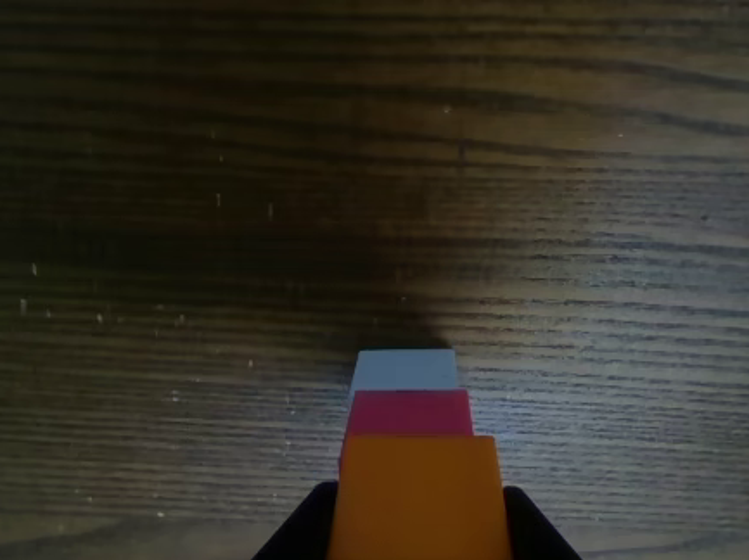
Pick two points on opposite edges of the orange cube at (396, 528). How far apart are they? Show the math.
True size ≈ 2.5 cm
Edge pixels: (332, 528), (505, 528)
Apparent size = 505 - 332 = 173 px
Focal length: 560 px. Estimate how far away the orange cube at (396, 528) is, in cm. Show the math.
Depth = focal length × true size / apparent size = 560 × 2.5 / 173 = 8.1 cm
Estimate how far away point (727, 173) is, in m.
0.136
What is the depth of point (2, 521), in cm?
17.3
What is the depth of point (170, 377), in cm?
15.6
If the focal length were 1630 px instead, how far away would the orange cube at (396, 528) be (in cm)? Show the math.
Depth = focal length × true size / apparent size = 1630 × 2.5 / 173 = 23.6 cm
